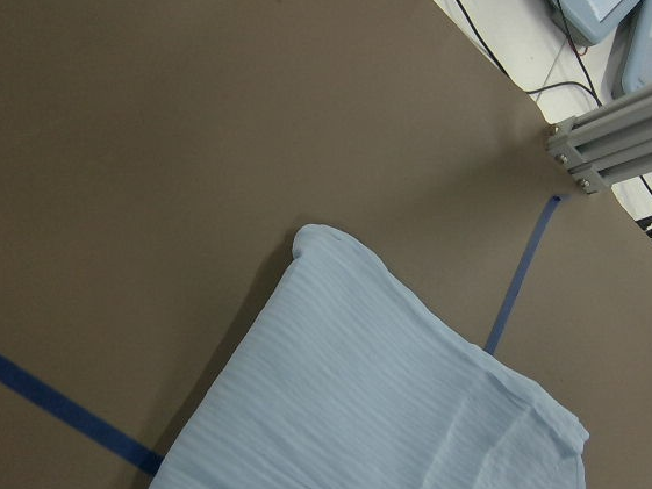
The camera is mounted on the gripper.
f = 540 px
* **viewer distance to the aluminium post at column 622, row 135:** 16.9 inches
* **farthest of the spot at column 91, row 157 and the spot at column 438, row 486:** the spot at column 438, row 486
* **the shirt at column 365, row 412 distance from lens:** 13.5 inches
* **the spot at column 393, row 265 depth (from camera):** 15.0 inches
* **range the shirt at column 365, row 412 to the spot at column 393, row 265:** 4.0 inches
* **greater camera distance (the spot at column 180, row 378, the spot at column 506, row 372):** the spot at column 506, row 372
